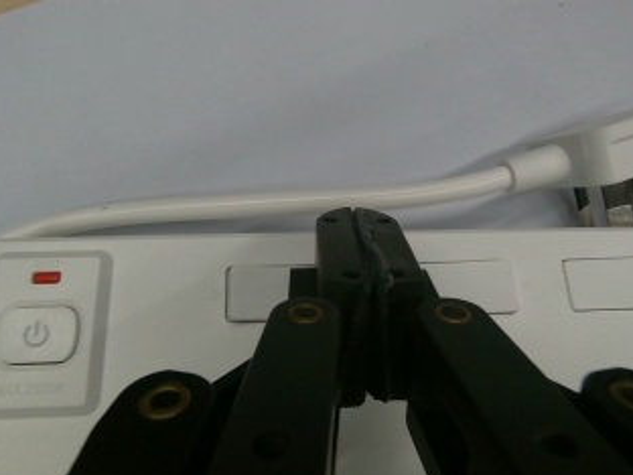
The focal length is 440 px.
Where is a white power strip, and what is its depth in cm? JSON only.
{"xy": [605, 299], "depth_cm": 11.3}
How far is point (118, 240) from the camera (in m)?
0.112
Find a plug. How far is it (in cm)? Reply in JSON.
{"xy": [617, 147], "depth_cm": 11.7}
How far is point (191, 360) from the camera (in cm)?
10.5
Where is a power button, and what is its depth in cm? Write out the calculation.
Pixel: (37, 329)
Edge pixels: (37, 307), (37, 362)
Span in pixels = 362 - 307 = 55 px
Real span ≈ 1.3 cm
Distance from the camera = focal length × real span / span in pixels = 440 × 1.3 / 55 = 10.4 cm
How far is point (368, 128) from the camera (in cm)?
15.4
